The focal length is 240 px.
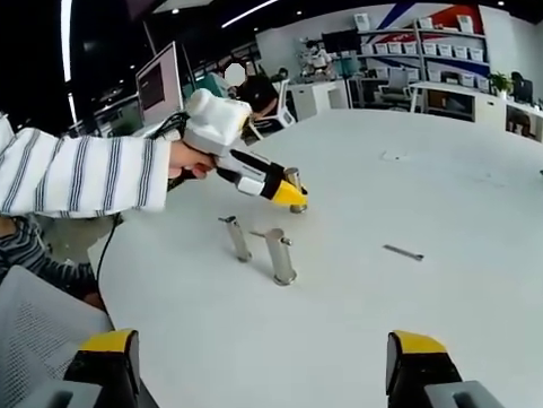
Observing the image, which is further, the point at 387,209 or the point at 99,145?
the point at 387,209

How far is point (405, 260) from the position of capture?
0.787ft

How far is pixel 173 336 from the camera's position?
215mm

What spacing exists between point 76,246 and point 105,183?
3.094 m

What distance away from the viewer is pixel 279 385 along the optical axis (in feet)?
0.506

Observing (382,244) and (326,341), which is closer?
(326,341)

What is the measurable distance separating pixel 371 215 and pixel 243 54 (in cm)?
611.3

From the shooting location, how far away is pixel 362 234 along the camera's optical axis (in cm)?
29.7

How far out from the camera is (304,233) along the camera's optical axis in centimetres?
32.6

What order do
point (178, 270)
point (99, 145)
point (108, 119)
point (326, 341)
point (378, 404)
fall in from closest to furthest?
point (378, 404)
point (326, 341)
point (99, 145)
point (178, 270)
point (108, 119)

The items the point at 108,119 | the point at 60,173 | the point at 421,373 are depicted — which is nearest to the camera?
the point at 421,373

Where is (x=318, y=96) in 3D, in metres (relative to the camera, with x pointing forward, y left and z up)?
(3.342, -0.738, 1.639)

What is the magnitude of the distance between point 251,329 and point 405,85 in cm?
549.6

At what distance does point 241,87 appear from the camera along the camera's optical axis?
7.146 feet

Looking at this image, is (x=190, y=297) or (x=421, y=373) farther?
(x=190, y=297)

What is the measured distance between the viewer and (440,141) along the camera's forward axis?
530mm

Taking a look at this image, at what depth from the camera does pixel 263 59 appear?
5257mm

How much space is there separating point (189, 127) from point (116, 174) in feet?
0.349

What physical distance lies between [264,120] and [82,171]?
2150 millimetres

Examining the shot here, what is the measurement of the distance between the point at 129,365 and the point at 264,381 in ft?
0.459

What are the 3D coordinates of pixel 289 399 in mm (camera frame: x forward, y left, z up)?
(141, -18, -152)

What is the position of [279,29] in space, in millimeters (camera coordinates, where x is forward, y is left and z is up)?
(4694, -291, 4255)

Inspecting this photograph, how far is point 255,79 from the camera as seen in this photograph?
2147 mm
